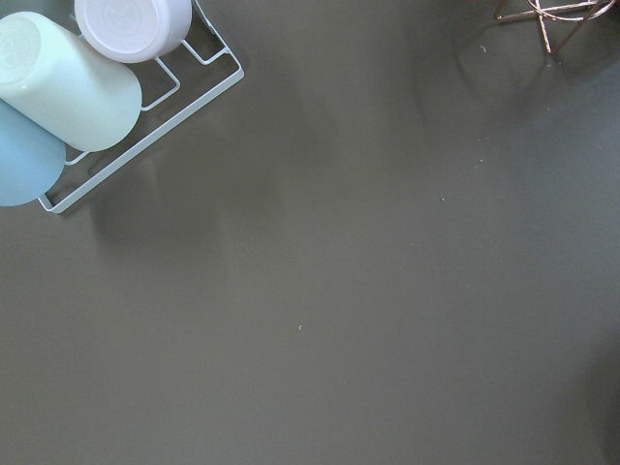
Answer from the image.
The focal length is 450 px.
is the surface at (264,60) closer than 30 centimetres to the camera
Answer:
No.
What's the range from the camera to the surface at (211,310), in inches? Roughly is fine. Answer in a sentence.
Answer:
Seen from the camera, the surface at (211,310) lies at a depth of 17 inches.
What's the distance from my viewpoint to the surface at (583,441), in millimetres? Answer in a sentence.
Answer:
Seen from the camera, the surface at (583,441) lies at a depth of 382 millimetres.
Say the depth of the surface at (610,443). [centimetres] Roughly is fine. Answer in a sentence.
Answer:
From the viewpoint of this photo, the surface at (610,443) is 38 centimetres away.
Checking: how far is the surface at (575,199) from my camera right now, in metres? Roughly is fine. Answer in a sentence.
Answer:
The distance between the lens and the surface at (575,199) is 0.41 metres.
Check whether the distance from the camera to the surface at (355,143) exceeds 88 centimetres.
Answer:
No.
